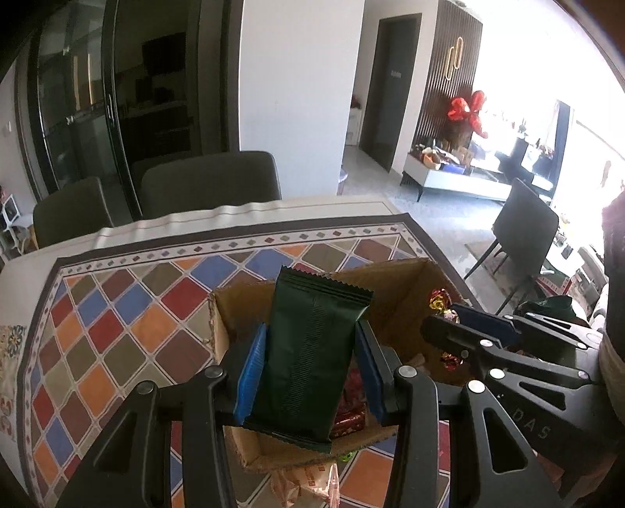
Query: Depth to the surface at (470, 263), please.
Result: About 1.64 metres.
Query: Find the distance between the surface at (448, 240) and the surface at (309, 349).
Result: About 2.09 metres.
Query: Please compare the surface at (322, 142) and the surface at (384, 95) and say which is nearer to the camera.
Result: The surface at (322, 142).
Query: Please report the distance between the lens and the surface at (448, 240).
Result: About 1.81 metres.
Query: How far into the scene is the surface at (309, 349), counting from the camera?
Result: About 0.11 metres.
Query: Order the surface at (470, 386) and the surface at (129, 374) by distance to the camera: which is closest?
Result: The surface at (470, 386).
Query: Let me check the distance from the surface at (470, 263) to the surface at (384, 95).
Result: About 2.42 metres.
